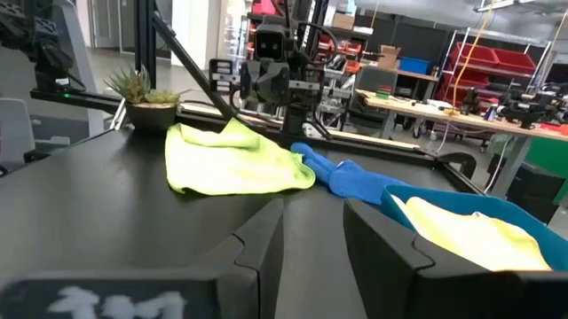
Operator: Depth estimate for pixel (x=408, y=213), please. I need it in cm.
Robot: Estimated at 31.8cm.
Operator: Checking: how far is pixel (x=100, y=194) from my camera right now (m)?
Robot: Looks like 0.367m.
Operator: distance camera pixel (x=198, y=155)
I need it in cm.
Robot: Somewhere near 51.5cm.
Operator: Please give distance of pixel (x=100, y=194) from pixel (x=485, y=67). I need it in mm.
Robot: Best guess: 4088mm.
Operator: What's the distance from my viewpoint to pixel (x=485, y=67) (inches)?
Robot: 131.5in from the camera.
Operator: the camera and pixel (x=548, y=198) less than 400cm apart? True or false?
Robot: True
